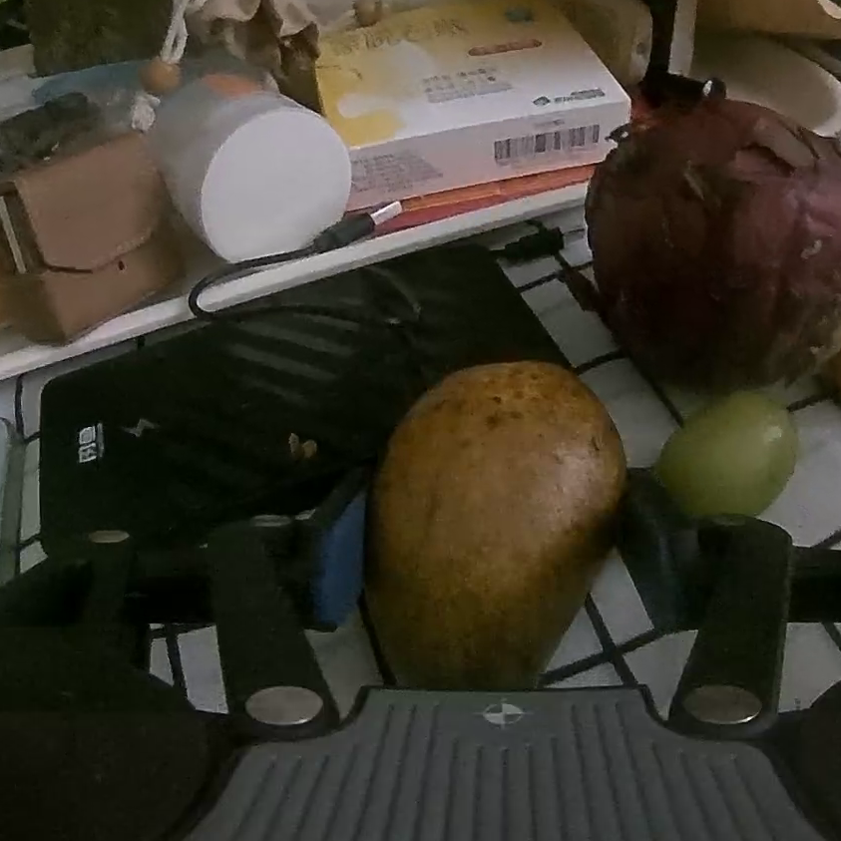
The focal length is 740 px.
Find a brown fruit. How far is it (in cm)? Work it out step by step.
Position in the image: (498, 486)
Edge pixels: (372, 518), (614, 533)
Size in the image = sqrt((614 - 372)**2 + (533 - 518)**2) = 242 px
Physical size ~ 4.5 cm
Depth = focal length * physical size / size in the image = 740 * 4.5 / 242 = 13.8 cm
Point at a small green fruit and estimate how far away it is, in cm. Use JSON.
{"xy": [731, 459], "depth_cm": 15.5}
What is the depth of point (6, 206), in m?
0.176
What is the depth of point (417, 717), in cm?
5.9
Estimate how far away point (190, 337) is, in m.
0.201
